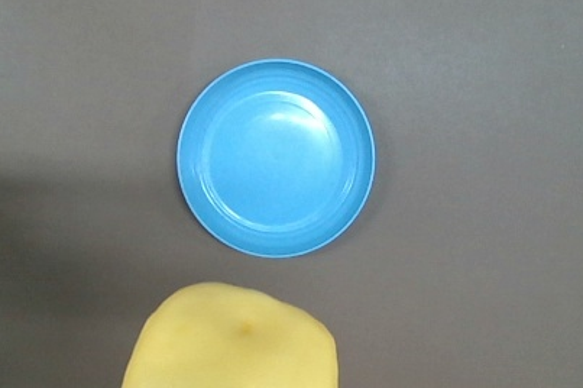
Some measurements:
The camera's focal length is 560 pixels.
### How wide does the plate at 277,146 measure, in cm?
19.6

